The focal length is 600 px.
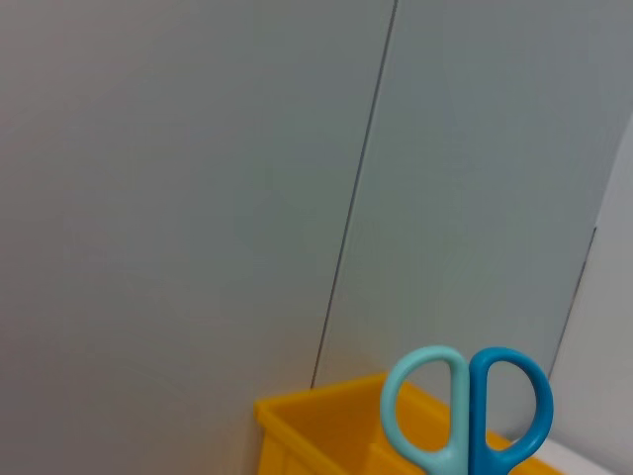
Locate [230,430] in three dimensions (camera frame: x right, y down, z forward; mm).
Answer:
(-51, 123, 390)

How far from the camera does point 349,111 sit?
374 mm

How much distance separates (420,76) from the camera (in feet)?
1.340

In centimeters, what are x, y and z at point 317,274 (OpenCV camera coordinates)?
(0.5, 2.3, 40.0)

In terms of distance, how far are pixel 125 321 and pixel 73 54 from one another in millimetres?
133

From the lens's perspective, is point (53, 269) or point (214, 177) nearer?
point (53, 269)

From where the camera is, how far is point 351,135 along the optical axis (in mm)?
382

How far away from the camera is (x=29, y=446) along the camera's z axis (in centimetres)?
29.9

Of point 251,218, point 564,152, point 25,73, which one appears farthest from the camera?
point 564,152

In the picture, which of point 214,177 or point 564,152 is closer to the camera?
point 214,177

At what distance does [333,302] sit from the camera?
1.376 ft

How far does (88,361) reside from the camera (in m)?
0.306

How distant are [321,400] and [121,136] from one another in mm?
238

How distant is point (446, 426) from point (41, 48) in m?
0.358

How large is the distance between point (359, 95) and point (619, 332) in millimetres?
474

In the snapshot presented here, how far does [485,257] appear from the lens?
0.542m

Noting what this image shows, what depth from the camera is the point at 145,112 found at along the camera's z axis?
0.941 feet

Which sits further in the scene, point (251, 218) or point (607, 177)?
point (607, 177)

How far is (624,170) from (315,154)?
455mm

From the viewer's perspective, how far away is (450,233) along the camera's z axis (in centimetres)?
49.2

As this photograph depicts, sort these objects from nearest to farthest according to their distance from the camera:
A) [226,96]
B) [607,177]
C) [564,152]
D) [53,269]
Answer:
[53,269], [226,96], [564,152], [607,177]

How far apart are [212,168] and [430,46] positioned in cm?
18.3

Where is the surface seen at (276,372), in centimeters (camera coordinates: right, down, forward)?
(-2.2, 8.8, 40.1)
